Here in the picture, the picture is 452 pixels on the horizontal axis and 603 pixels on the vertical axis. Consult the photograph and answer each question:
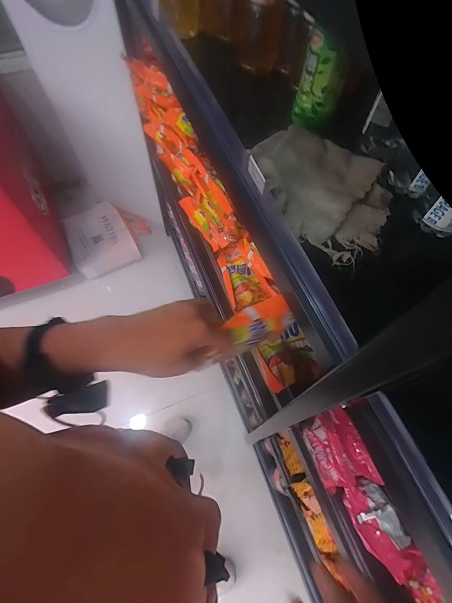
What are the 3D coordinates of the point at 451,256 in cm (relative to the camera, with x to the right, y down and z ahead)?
(33.9, -6.7, 46.2)

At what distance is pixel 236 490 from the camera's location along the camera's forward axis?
4.195 feet

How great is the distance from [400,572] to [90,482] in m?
0.434

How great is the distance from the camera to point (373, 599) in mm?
510

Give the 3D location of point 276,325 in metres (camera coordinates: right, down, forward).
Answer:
(0.065, 0.031, 0.393)

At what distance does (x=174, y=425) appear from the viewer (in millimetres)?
1275

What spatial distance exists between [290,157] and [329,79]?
4.34 inches

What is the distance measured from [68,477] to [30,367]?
0.156m

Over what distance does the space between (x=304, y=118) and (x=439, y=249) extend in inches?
11.06

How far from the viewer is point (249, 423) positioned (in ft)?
3.935

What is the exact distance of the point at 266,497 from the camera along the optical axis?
1.230 m

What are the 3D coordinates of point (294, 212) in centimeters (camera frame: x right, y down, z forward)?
(8.5, -10.9, 37.7)

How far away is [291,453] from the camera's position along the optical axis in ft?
2.501

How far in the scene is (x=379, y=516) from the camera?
1.441 feet

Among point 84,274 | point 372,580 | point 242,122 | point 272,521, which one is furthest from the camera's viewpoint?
point 84,274

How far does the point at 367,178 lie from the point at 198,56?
1.378 ft

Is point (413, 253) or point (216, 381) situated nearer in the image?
point (413, 253)

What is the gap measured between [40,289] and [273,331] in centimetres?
160.1

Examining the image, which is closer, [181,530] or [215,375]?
[181,530]

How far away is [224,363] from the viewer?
1.214 meters

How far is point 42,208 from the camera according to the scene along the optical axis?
1.548 meters

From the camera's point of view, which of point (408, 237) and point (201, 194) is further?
point (201, 194)

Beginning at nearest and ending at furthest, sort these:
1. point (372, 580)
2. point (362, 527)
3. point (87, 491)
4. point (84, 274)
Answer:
point (87, 491) < point (362, 527) < point (372, 580) < point (84, 274)
